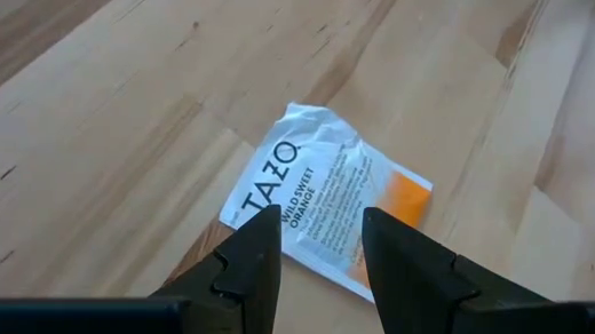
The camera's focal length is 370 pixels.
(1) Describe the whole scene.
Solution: A flat printed packet lies on a pale surface with visible grain and some darker streaks. Two black gripper fingers reach in from the bottom edge, in front of the packet's lower part. Nothing else is on the visible part of the surface.
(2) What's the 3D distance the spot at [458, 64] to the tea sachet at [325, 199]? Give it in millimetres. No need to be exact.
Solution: 124
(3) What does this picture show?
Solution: A white and orange Tazo Wild Sweet Orange sachet lies on a wooden surface near the black fingers of a gripper.
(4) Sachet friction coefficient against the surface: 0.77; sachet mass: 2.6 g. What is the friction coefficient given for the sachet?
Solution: 0.77
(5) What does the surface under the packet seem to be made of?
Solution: Light-coloured wood
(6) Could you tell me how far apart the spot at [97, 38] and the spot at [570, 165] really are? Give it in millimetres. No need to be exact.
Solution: 267
